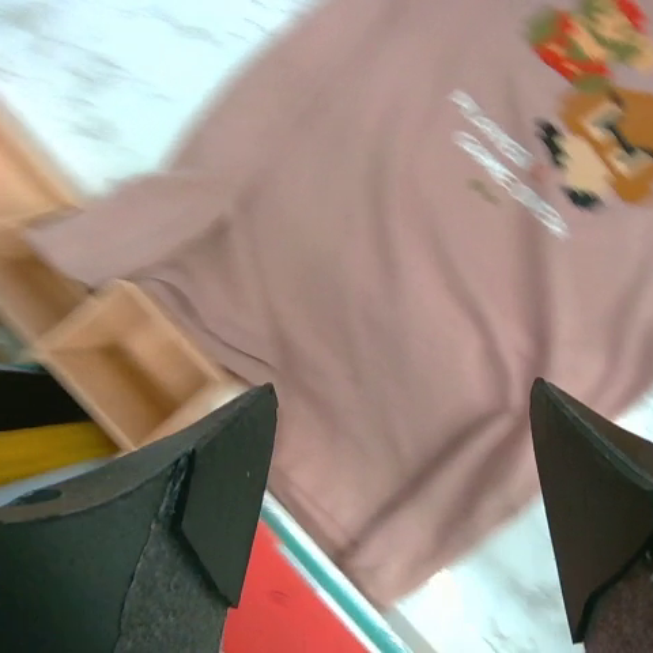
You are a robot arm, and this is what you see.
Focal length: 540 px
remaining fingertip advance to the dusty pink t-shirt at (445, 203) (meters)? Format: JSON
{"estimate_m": 0.263}
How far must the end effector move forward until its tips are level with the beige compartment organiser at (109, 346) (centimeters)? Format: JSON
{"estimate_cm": 14.9}
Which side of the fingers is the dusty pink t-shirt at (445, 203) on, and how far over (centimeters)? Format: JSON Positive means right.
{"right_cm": 3.3}
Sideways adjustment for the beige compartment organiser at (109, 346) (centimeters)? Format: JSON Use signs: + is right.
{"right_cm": -20.9}
